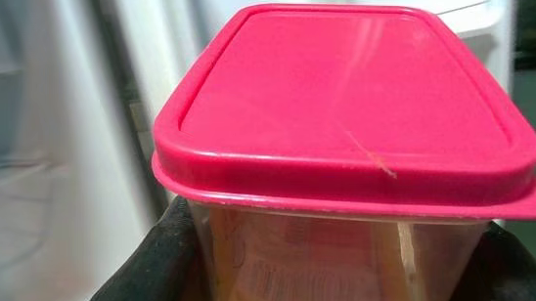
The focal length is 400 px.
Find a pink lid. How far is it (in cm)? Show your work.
Position in the image: (323, 108)
Endpoints: (166, 104), (521, 115)
Apparent span = √((521 − 166)² + (115 − 104)²) = 355 px
True span ≈ 6.1 cm
Distance from the camera = focal length × true span / apparent span = 400 × 6.1 / 355 = 6.9 cm
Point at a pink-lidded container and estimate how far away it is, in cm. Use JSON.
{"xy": [342, 149], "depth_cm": 5.9}
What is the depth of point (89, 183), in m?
0.45
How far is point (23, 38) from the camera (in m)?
0.37
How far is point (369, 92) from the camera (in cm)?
7.5
